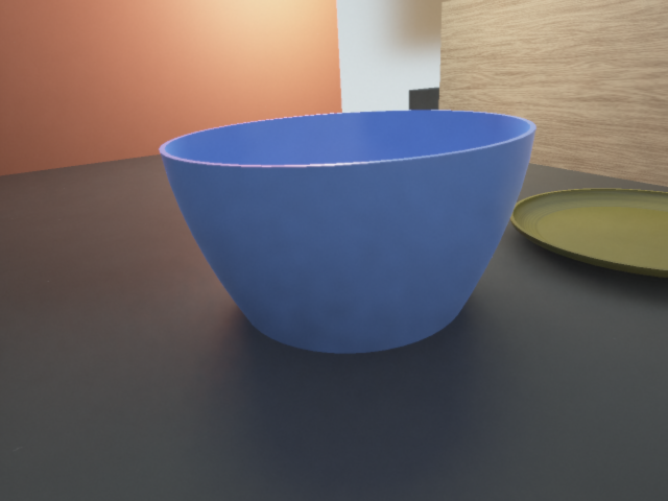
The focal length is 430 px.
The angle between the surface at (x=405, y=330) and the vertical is 23°.
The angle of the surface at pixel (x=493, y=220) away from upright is 13°.
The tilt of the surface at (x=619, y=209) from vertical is 88°.
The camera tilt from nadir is 67°.
